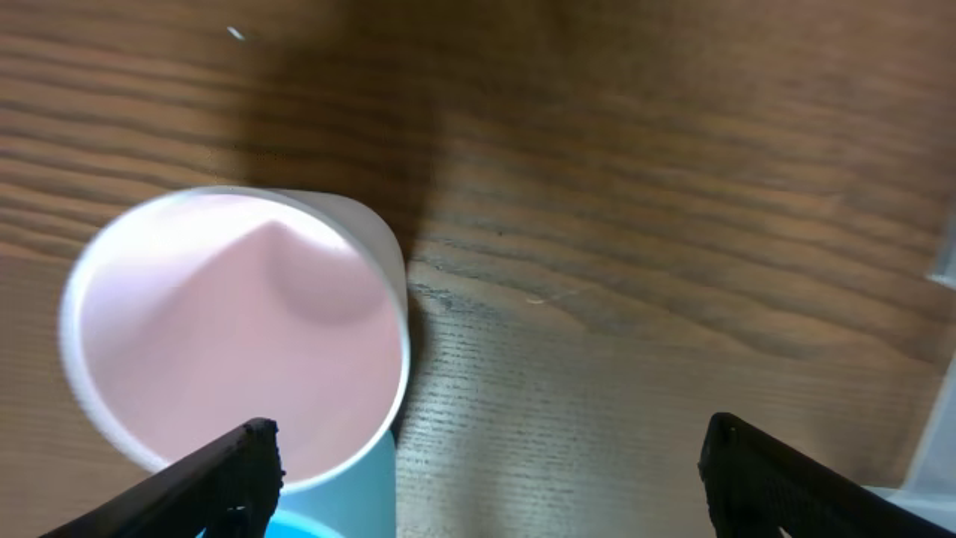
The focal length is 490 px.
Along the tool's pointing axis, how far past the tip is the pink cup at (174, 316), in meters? 0.043
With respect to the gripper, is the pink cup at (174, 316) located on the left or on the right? left
